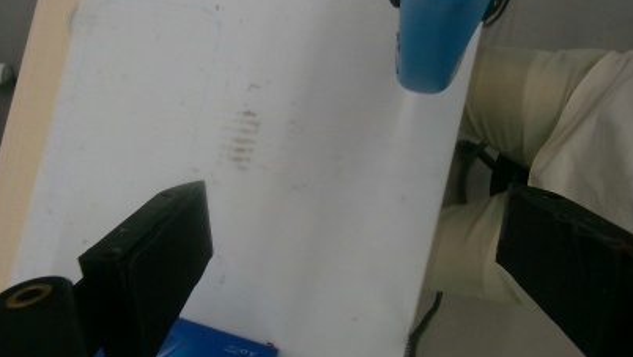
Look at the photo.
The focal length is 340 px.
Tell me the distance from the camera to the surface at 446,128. Approximately 37.4 centimeters.
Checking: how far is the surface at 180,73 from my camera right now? Estimated at 42.4 centimeters.
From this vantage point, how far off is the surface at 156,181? The camera is 42.3 centimeters from the surface at 156,181.
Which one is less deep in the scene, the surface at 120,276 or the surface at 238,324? The surface at 120,276 is nearer.
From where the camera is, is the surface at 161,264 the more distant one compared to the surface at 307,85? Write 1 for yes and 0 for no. 0
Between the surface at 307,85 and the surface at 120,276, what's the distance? They're about 36.1 centimeters apart.
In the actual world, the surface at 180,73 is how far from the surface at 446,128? Roughly 32.5 centimeters.
